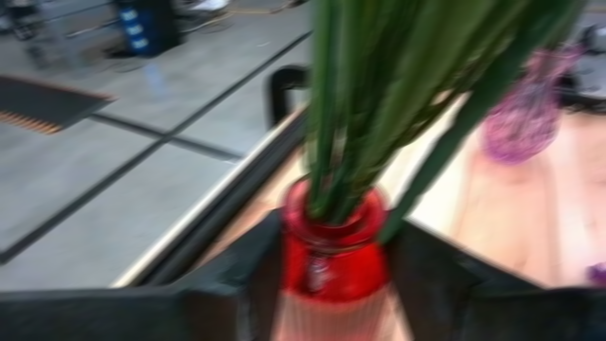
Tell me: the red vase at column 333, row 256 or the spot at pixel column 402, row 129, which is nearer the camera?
spot at pixel column 402, row 129

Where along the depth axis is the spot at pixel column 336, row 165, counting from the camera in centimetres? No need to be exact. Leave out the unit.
9

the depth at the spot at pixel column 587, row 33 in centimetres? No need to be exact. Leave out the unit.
46

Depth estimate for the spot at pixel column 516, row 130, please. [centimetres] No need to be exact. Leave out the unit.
28

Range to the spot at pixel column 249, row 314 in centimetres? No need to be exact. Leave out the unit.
6

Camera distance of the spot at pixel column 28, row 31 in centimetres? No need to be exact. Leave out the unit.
269

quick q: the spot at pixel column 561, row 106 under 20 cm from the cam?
No.

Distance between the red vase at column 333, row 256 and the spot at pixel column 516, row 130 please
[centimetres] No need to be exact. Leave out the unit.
27

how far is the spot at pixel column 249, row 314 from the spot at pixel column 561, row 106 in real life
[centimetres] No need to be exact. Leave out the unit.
46

